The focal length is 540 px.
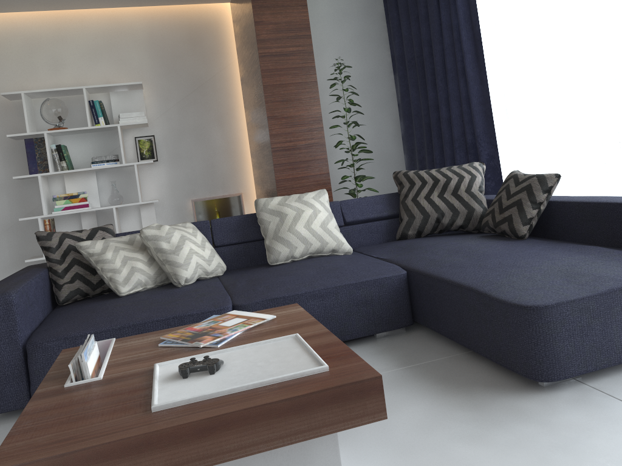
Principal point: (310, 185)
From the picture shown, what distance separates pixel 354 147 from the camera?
5.03 m

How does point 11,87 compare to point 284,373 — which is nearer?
point 284,373

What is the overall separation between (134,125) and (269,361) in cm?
393

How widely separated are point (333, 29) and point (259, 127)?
5.15 ft

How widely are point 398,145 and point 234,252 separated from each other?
2.97 m

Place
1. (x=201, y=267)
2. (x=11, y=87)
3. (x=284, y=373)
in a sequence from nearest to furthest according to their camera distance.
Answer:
(x=284, y=373) → (x=201, y=267) → (x=11, y=87)

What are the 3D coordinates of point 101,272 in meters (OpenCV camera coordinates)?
(-1.04, 0.43, 2.67)

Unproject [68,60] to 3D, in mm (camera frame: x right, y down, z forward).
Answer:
(-2239, -1153, 4951)

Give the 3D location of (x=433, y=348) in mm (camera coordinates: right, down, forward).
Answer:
(520, 695, 2278)

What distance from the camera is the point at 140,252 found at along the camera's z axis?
2.81m

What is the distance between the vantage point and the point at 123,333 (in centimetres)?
217

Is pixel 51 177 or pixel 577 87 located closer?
pixel 577 87

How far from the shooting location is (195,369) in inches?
52.6

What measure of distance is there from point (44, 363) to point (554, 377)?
1863mm

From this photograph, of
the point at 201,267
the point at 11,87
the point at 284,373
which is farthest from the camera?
the point at 11,87

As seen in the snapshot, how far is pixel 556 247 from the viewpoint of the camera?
2440 mm

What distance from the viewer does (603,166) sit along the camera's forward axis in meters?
3.21

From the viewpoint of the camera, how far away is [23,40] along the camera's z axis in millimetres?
4854

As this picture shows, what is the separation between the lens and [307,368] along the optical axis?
1.29 m

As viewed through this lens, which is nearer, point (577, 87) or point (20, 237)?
point (577, 87)

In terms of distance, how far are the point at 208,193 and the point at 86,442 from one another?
4.27 m

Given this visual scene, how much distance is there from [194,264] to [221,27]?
3.23m

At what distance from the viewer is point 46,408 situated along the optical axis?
127cm
